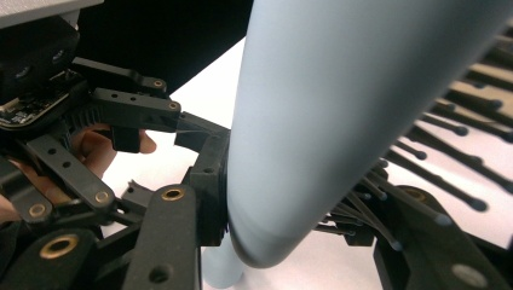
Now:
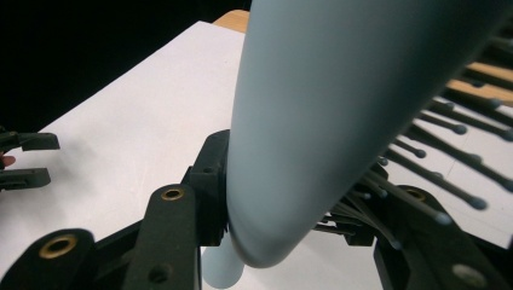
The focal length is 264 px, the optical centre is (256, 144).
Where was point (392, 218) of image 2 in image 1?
on the gripper
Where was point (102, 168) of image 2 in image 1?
hidden
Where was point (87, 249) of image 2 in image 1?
on the gripper
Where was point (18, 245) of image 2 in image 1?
hidden
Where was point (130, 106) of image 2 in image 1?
[225, 83]
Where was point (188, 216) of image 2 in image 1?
on the gripper
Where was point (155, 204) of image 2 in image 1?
on the gripper
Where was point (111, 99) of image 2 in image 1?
[206, 81]
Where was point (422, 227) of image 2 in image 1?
on the gripper
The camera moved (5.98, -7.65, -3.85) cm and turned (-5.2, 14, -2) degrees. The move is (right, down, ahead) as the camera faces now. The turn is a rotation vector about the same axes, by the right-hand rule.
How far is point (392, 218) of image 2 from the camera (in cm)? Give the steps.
In image 1: it moves with the camera, so can't triangulate
Depth ≈ 6.8 cm
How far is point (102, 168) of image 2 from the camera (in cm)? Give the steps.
In image 1: hidden, so can't triangulate
Depth ≈ 35.0 cm
